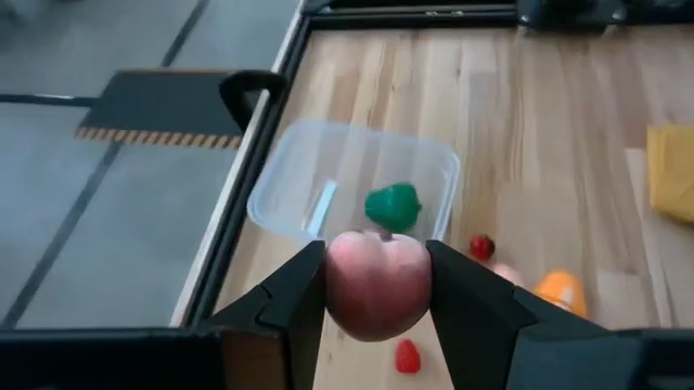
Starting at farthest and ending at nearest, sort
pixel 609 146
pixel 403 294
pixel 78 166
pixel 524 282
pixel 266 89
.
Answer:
1. pixel 78 166
2. pixel 266 89
3. pixel 609 146
4. pixel 524 282
5. pixel 403 294

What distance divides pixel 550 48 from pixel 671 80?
13.9 cm

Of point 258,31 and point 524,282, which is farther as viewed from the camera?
point 258,31

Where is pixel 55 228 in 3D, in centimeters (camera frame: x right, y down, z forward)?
(-131.1, 13.5, 155.3)

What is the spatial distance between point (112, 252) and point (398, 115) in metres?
1.483

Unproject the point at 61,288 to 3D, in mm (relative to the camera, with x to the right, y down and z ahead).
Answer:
(-1161, 366, 1400)

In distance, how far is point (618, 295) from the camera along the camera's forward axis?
0.311 metres

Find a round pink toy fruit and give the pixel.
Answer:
(378, 284)

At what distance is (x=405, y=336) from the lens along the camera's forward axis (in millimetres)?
323

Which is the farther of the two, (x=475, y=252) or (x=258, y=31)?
(x=258, y=31)

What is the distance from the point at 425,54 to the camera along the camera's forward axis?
19.56 inches

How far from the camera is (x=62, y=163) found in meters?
1.750

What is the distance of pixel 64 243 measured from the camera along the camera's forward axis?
4.942ft

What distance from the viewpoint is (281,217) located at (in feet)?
1.329

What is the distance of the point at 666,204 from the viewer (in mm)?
324

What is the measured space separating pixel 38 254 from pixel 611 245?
198.1cm

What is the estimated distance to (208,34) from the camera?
2.118m

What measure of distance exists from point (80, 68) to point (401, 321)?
2757 millimetres
